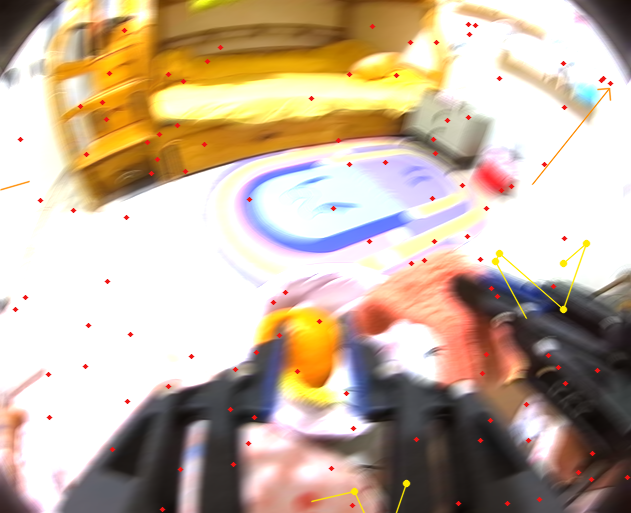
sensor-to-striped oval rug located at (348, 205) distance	0.939 m
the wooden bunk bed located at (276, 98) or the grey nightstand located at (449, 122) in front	the wooden bunk bed
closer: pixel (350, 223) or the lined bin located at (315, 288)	the lined bin located at (315, 288)
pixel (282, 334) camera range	0.101 m
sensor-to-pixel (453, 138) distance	1.153 m
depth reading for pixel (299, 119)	1.075 m
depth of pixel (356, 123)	1.243 m
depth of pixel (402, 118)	1.343 m
